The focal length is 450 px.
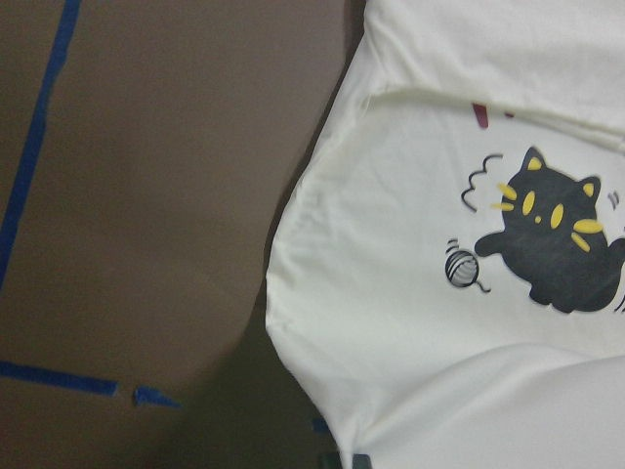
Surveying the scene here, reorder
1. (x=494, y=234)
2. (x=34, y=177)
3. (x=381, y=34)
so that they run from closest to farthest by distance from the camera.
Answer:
(x=34, y=177) → (x=381, y=34) → (x=494, y=234)

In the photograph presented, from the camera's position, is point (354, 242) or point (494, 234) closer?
point (354, 242)

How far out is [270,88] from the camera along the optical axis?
1.100 feet

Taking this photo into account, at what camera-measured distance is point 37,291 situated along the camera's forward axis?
30.3 cm

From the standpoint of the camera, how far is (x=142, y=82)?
12.40 inches

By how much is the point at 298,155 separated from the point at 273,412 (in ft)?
0.635

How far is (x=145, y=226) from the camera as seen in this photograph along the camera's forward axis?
31.8 centimetres

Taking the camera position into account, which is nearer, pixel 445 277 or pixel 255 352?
pixel 255 352

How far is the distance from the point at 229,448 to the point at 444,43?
353 mm

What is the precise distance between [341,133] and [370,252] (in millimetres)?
95

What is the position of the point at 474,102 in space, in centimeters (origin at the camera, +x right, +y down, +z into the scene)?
(13.2, -11.1, 37.2)

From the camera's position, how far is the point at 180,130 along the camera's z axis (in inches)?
12.67

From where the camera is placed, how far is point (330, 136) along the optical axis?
0.346 meters

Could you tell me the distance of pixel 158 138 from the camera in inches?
12.55

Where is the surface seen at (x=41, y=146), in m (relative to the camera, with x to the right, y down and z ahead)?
(-0.181, -0.061, 0.302)

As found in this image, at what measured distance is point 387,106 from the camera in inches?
14.02

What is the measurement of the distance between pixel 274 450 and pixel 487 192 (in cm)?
26.5

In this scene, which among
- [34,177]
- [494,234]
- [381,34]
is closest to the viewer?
[34,177]

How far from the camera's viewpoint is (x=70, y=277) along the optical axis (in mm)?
308

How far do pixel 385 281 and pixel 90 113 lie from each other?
245mm

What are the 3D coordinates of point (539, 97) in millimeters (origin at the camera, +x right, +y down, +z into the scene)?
(192, -119, 385)

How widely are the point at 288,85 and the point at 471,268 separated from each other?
206 mm

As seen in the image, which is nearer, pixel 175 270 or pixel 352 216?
pixel 175 270
